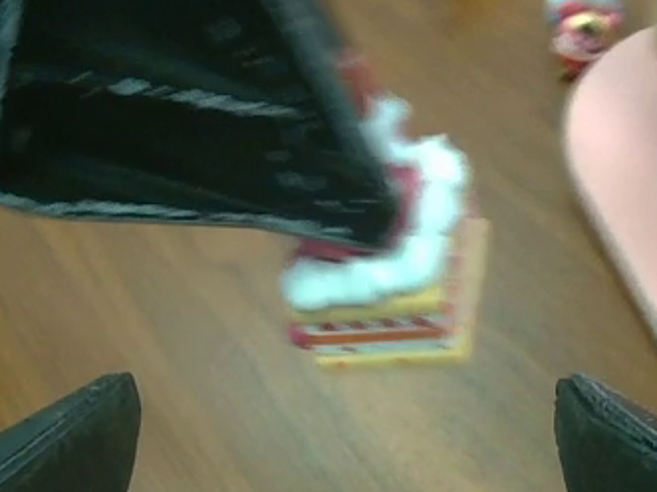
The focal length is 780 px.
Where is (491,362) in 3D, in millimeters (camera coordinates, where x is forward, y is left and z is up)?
(377, -79, -57)

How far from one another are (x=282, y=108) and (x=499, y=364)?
270 mm

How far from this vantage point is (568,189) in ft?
1.40

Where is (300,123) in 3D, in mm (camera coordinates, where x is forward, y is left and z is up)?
(138, 5, 21)

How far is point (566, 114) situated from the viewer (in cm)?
45.8

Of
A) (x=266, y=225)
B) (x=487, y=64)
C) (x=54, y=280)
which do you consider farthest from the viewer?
(x=487, y=64)

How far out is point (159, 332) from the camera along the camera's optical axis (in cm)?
42.7

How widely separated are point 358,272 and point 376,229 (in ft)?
0.04

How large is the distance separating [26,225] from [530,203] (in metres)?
0.31

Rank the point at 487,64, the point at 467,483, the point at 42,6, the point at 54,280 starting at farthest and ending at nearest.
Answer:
the point at 487,64
the point at 54,280
the point at 467,483
the point at 42,6

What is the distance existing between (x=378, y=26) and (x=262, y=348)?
0.813 ft

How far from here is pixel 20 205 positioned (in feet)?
0.41

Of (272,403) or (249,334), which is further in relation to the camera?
(249,334)

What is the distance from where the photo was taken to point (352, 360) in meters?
0.18

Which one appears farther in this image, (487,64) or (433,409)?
(487,64)

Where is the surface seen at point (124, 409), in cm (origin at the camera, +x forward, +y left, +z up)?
(14.3, 3.8, -3.0)

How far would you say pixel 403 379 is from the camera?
381 mm

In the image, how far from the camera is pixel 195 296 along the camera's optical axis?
43.6 cm

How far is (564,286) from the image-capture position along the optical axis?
39.2 cm

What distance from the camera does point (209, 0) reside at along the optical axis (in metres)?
0.12

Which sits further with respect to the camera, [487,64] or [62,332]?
[487,64]

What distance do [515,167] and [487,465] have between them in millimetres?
176
